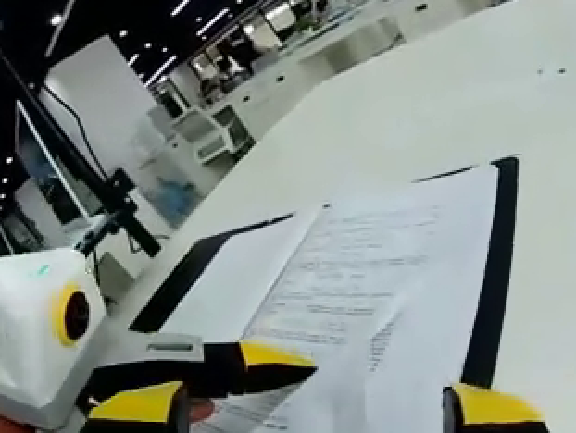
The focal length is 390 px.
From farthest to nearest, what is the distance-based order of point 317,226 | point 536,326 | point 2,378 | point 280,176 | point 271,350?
point 280,176 → point 317,226 → point 271,350 → point 536,326 → point 2,378

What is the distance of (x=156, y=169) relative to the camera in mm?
4184

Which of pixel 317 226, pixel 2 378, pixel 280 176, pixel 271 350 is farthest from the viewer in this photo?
pixel 280 176

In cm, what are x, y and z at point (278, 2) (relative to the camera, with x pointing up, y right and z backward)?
(306.7, -16.3, -502.7)

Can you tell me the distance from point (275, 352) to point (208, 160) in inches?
131.65

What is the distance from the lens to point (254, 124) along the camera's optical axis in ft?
9.746

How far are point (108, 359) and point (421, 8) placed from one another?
2.374m

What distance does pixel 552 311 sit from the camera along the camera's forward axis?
0.162m

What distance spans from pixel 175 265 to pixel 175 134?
10.446 ft

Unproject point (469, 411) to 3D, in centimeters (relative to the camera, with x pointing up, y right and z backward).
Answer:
(-5.0, 4.6, -8.3)

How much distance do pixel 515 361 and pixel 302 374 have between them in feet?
0.407

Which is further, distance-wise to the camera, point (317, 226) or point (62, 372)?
point (317, 226)

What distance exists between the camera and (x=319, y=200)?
455 millimetres

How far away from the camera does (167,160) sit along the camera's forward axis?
397.4cm

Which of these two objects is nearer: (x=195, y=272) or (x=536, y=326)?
(x=536, y=326)

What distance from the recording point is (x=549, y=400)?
0.423 ft

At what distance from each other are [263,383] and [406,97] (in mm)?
499

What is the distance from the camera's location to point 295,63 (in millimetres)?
2722

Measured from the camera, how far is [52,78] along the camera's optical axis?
387.4 centimetres

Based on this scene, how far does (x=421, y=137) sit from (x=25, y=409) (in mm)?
435

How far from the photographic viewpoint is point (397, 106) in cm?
56.5

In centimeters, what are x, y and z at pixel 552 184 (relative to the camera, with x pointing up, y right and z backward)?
(2.4, 18.6, -23.0)

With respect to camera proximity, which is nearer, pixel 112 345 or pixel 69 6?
pixel 112 345
